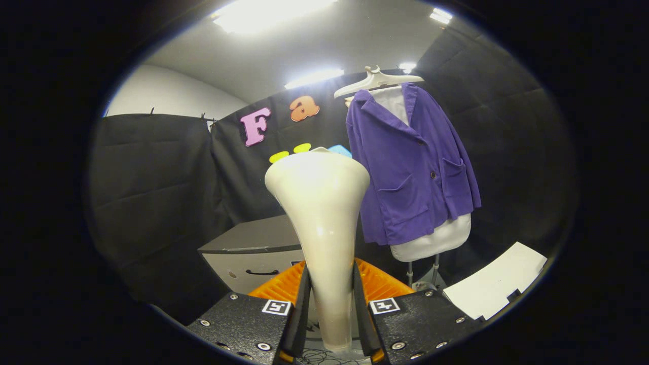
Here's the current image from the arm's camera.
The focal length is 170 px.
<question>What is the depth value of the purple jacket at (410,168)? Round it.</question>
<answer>49 centimeters</answer>
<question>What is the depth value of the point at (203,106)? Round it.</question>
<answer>131 centimeters</answer>
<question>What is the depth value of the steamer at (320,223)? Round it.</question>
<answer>12 centimeters</answer>
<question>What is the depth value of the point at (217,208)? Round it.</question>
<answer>100 centimeters</answer>
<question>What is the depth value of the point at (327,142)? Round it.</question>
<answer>109 centimeters</answer>
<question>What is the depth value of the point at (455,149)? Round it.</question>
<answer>43 centimeters</answer>
